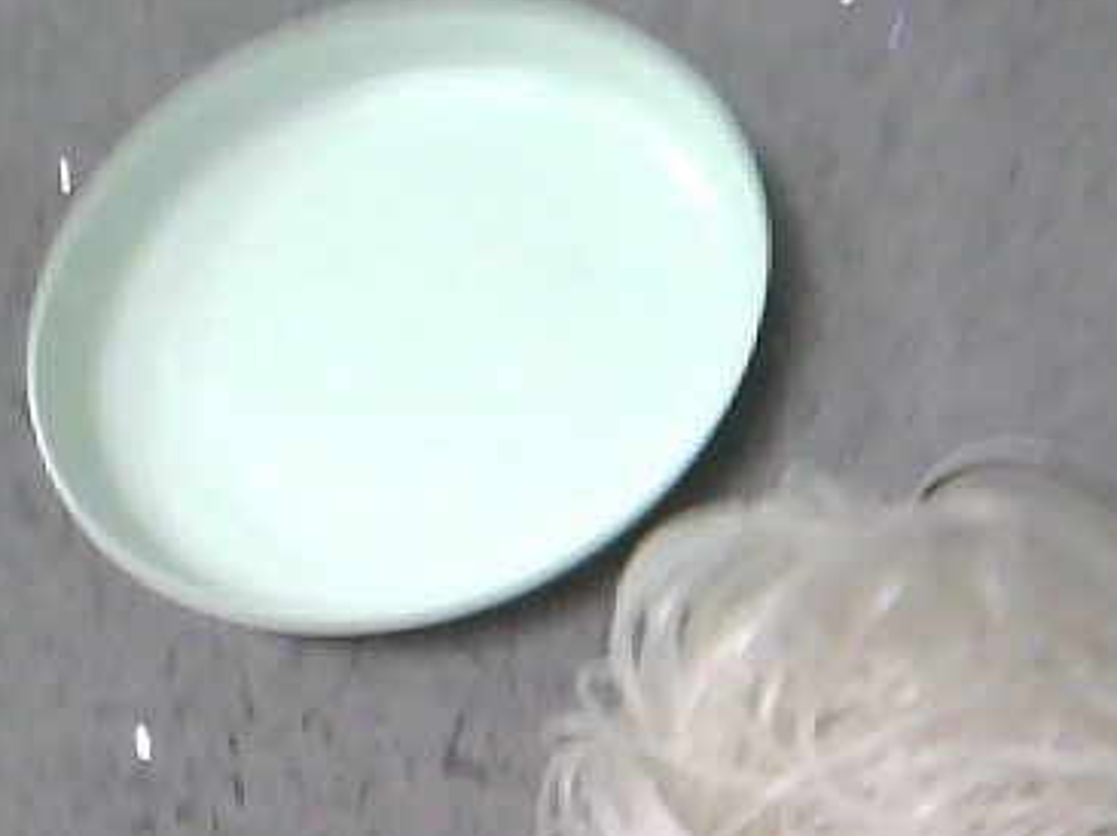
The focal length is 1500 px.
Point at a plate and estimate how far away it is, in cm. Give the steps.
Location: (395, 312)
Endpoints: (49, 473), (748, 151)
Span in the image = sqrt((748 - 49)^2 + (473 - 151)^2) = 770 px
Physical span: about 18.3 cm
Distance = focal length * physical span / span in the image = 1500 * 18.3 / 770 = 35.6 cm
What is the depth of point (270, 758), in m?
0.343
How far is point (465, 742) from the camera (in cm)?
33.8
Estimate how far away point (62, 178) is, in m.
0.421
